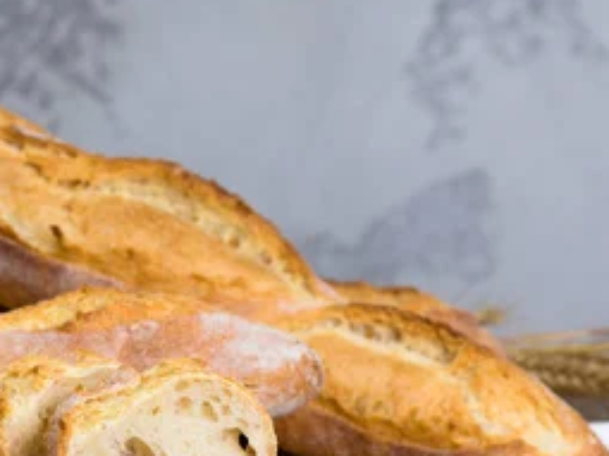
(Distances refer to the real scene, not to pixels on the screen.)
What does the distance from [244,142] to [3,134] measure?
6.04 ft

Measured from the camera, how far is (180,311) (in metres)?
2.33

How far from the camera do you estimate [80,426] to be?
1814mm

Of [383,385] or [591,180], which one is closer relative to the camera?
[383,385]

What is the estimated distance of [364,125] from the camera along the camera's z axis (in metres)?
4.69

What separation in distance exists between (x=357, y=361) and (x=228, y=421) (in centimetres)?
64

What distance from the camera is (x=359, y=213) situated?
4.72 meters

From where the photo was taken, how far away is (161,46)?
4580 mm

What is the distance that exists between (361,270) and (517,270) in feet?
1.40

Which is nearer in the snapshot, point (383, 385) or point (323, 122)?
point (383, 385)

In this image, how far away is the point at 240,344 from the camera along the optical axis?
7.55 ft

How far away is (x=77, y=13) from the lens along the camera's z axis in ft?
14.8

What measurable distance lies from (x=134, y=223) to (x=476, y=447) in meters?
0.65

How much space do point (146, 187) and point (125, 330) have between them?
20.7 inches

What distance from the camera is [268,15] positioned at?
4.61 meters

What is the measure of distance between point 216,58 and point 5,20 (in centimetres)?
53

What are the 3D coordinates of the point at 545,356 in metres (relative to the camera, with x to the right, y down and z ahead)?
(0.42, 0.22, 3.09)

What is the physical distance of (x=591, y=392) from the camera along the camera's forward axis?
3019mm

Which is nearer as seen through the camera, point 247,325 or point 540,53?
point 247,325

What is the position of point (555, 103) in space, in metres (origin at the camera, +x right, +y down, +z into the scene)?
(0.66, -0.33, 4.77)

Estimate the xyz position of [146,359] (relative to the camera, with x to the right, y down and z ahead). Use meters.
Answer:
(-0.20, 0.17, 2.28)
